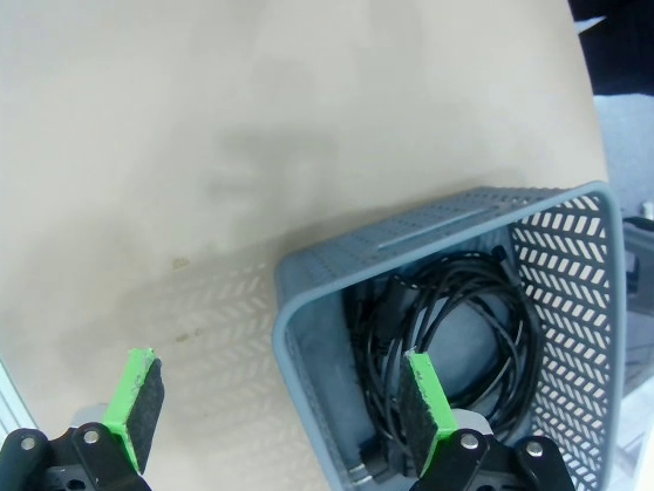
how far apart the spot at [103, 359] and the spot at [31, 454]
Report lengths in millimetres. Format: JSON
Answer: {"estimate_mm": 256}
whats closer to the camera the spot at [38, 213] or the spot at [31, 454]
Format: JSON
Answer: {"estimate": "spot at [31, 454]"}
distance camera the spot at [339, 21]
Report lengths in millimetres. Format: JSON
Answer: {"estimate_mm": 291}
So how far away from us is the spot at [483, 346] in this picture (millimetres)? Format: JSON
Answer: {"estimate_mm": 362}
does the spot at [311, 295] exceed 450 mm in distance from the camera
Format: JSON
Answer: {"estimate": false}
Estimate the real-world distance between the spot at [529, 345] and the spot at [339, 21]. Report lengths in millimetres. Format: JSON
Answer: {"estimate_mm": 306}
